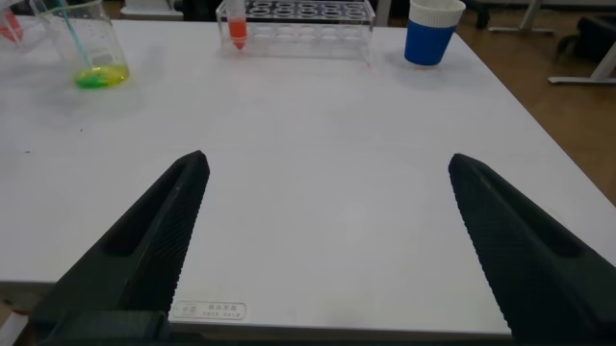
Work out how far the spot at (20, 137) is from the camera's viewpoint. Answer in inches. 14 inches
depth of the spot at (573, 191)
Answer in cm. 31 centimetres
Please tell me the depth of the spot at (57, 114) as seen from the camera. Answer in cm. 39 centimetres
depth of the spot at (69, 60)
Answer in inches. 16 inches
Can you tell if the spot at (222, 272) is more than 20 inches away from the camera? no
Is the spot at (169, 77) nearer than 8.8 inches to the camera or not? no
